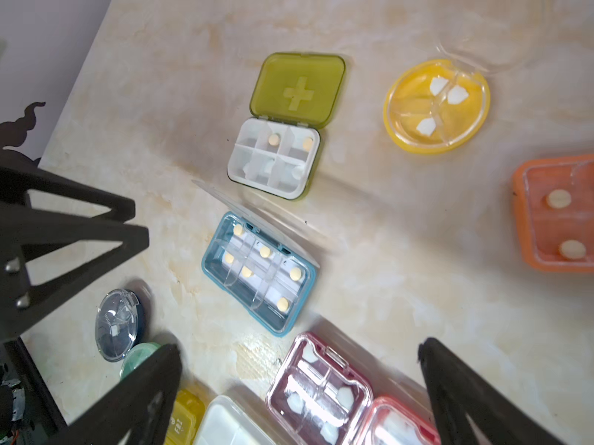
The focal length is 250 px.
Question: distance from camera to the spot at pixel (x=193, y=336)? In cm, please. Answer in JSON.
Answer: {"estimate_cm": 27.4}

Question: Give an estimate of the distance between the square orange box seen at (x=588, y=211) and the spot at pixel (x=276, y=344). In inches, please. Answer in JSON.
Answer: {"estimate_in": 9.7}

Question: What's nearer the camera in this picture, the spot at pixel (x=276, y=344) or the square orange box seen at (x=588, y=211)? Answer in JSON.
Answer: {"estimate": "square orange box seen at (x=588, y=211)"}

